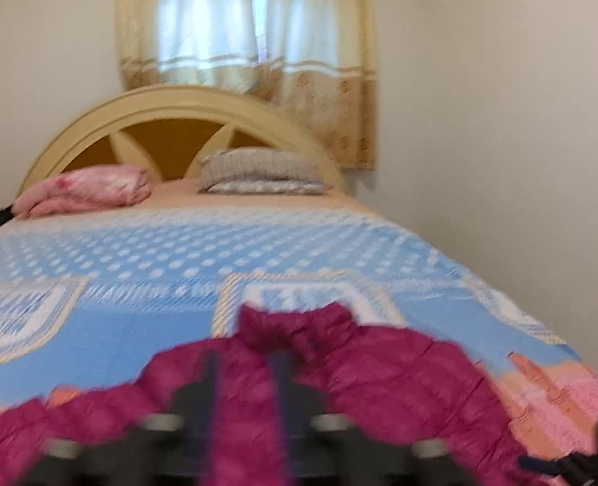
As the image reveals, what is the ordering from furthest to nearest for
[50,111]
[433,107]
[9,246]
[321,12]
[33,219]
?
[433,107], [321,12], [50,111], [33,219], [9,246]

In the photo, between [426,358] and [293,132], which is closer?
[426,358]

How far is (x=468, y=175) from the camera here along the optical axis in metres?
1.623

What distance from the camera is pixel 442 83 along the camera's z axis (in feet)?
5.466

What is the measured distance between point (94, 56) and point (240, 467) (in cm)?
189.4

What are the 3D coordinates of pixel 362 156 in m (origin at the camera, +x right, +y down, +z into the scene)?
(0.369, -0.490, 1.822)

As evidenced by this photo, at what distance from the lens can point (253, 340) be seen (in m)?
0.421

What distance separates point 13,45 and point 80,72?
20.98 inches

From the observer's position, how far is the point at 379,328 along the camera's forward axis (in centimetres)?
49.0

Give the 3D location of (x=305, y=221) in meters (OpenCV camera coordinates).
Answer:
(0.022, -0.070, 1.087)

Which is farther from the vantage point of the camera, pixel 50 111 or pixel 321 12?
pixel 321 12

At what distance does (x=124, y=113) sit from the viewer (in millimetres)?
1414

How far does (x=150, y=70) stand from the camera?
1.434m

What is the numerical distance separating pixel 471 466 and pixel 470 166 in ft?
5.473

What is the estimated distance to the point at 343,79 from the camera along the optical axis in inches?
65.64

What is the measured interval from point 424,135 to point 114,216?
1.780 meters

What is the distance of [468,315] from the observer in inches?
22.92

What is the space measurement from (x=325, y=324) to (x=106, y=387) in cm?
29.9

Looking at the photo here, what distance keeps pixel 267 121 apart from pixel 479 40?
1.247 metres

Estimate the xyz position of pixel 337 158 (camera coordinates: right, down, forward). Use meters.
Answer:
(0.224, -0.465, 1.805)

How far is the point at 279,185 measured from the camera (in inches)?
56.59

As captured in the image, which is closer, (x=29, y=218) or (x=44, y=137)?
(x=29, y=218)

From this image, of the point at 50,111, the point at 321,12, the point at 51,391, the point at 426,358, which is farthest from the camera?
the point at 321,12
